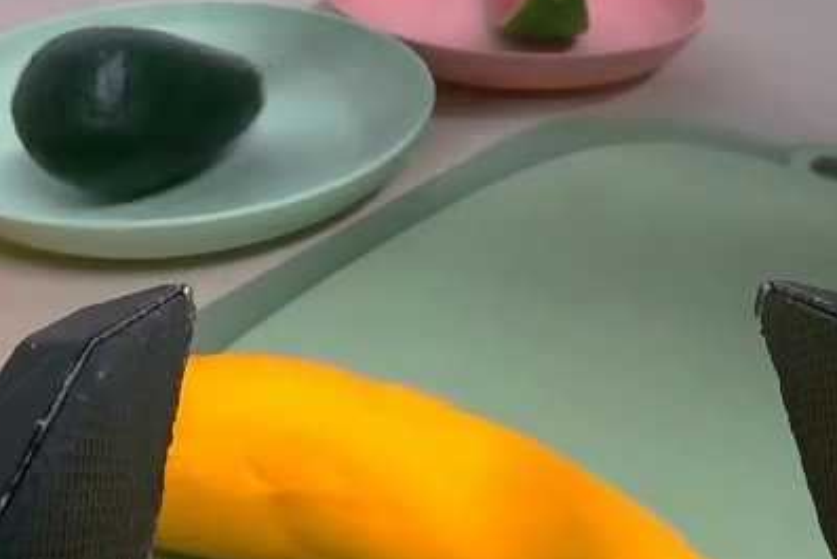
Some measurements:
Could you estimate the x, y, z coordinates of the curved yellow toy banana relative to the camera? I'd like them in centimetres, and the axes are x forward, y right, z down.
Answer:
[15.4, -1.8, 4.3]
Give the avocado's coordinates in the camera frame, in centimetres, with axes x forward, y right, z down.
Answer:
[25.9, -8.9, -4.1]
